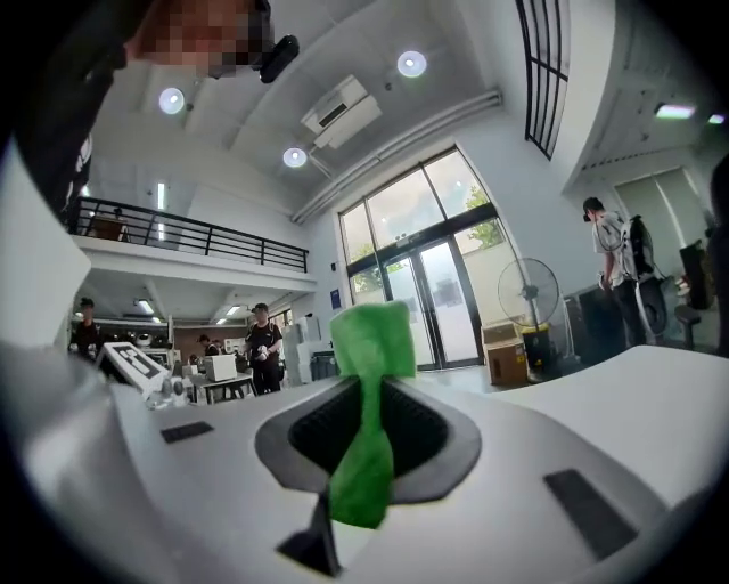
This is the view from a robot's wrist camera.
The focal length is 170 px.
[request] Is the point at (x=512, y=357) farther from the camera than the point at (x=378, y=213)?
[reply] no
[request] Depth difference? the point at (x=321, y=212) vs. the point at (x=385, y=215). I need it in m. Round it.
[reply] Approximately 0.9 m.
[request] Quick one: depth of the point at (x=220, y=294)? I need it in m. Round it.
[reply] Approximately 3.5 m.
